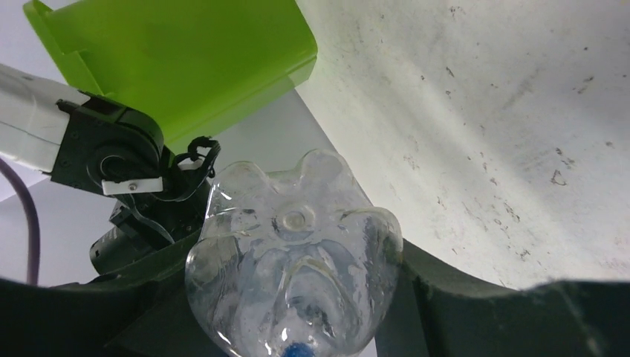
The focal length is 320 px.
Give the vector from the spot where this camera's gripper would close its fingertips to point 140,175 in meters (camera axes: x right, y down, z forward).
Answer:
(-0.124, -0.022, 0.091)

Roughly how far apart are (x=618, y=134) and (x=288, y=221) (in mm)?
201

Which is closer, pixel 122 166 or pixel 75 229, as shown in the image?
pixel 122 166

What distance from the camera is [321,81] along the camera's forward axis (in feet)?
2.132

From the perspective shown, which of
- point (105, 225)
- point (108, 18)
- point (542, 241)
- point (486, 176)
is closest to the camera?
point (542, 241)

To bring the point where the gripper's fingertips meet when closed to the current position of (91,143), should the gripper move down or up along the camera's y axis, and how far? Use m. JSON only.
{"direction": "up", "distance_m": 0.044}

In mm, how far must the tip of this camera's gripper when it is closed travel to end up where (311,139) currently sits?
748

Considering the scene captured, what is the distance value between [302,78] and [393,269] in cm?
66.0

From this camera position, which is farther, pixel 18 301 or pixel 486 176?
pixel 486 176

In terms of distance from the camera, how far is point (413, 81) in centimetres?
34.5

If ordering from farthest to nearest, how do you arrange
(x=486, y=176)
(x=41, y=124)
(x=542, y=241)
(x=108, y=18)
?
(x=108, y=18)
(x=486, y=176)
(x=542, y=241)
(x=41, y=124)

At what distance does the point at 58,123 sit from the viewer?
21.7cm

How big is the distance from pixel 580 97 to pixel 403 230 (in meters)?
0.500

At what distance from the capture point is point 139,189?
0.789ft

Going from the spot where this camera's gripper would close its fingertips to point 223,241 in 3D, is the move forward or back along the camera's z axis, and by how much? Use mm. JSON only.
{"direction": "back", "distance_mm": 48}

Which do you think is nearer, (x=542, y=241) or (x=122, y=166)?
(x=122, y=166)

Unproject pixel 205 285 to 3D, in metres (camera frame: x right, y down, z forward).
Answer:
(-0.030, 0.029, 0.090)

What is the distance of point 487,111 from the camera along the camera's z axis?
26.5 centimetres

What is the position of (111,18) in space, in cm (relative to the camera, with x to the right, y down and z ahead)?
(-31.5, -25.6, 49.5)

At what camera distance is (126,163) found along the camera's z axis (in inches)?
9.21

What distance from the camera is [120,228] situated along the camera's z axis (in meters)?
0.270

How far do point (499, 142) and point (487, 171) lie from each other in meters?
0.045

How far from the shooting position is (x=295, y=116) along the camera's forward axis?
2.978 feet

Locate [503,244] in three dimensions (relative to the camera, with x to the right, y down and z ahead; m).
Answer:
(0.208, 0.068, 0.349)

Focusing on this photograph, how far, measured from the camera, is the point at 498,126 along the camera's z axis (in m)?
0.262

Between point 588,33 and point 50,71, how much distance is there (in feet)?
2.904

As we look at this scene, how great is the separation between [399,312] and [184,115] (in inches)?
20.37
